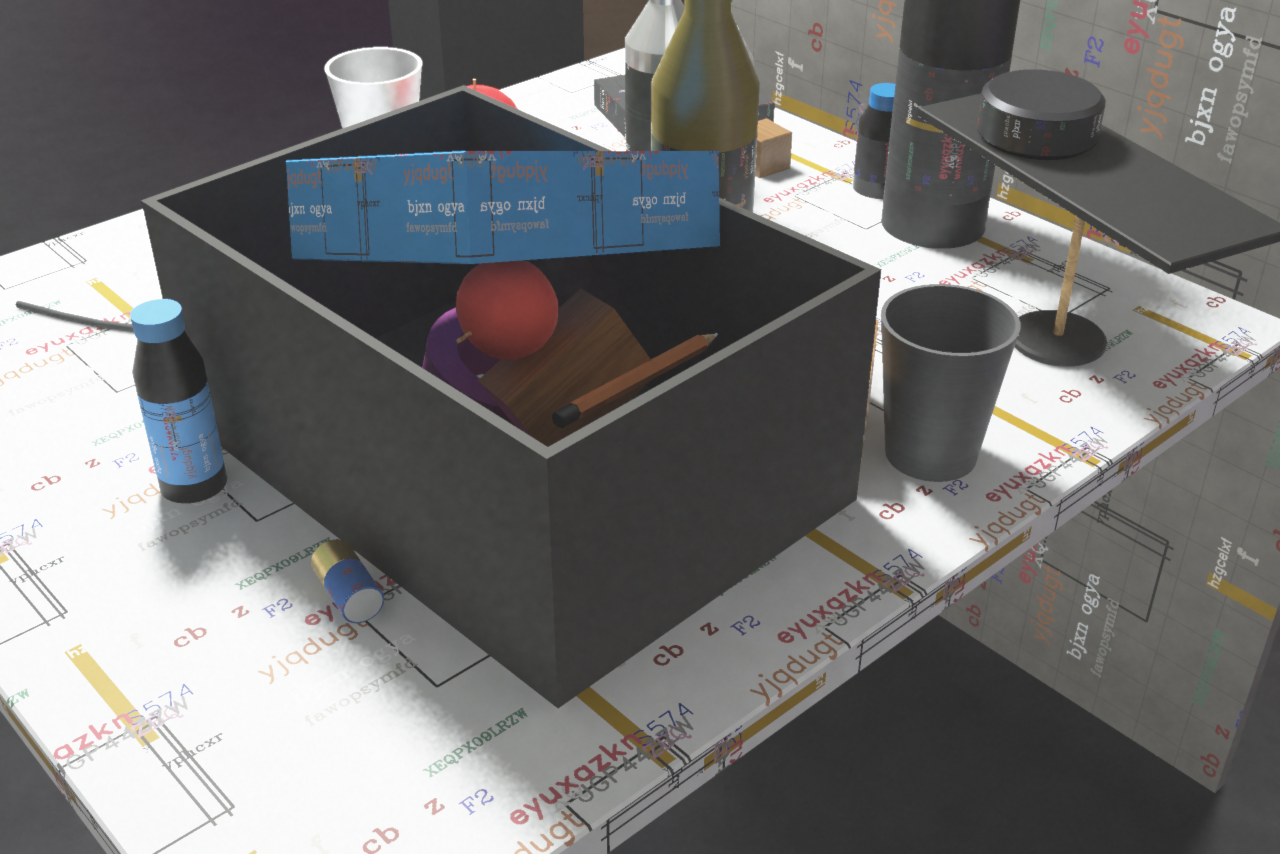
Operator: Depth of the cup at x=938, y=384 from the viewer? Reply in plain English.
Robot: Roughly 0.917 m.
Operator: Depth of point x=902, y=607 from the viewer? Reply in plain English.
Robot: Roughly 0.875 m.
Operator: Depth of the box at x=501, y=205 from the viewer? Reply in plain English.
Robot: Roughly 0.790 m.
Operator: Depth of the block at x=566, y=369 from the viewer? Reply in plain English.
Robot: Roughly 0.860 m.
